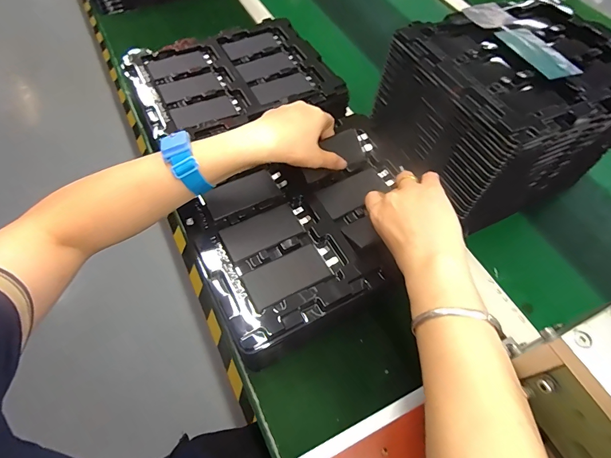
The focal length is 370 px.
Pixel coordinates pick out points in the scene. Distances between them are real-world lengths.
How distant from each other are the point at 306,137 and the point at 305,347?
0.755 feet

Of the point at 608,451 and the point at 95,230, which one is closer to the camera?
the point at 608,451

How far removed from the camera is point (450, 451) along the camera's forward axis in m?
0.196

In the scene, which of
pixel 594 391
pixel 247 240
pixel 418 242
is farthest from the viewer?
pixel 247 240

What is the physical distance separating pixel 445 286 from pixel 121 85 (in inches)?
25.30

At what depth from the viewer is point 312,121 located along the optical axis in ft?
1.252

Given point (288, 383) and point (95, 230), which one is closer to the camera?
point (95, 230)

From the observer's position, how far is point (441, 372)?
22.9 cm

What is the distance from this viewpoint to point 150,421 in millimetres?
542

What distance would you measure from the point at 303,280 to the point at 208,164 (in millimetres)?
147

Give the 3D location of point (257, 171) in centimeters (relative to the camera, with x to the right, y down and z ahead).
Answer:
(-5.8, -7.0, 44.9)

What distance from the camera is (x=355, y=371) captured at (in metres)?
0.421

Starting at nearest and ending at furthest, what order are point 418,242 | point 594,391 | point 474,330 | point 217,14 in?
point 594,391 → point 474,330 → point 418,242 → point 217,14

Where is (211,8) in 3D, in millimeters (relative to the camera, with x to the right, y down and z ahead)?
(-214, -504, 842)

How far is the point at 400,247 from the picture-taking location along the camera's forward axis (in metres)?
0.314

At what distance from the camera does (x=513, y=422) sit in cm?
19.6

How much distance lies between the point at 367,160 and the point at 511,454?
1.136 feet

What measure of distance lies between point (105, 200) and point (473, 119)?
0.379 m

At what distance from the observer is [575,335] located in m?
0.195

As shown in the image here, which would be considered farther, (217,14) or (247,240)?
(217,14)

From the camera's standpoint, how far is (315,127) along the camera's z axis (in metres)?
0.383

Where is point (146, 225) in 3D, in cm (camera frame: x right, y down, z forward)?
(-16.3, -0.4, 37.7)

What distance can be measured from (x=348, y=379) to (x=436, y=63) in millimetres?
375
